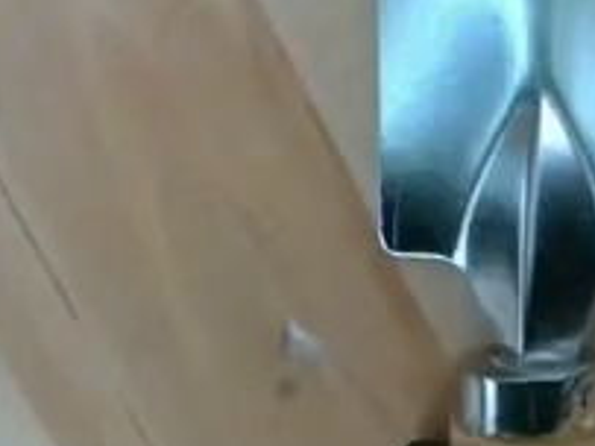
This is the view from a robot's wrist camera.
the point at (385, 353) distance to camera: 9.0 cm.
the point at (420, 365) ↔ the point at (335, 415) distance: 1.0 cm.
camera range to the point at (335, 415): 9.1 cm.
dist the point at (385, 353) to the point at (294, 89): 2.6 cm.
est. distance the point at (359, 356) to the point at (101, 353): 2.4 cm.
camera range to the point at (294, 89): 8.7 cm.
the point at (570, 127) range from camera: 8.4 cm.
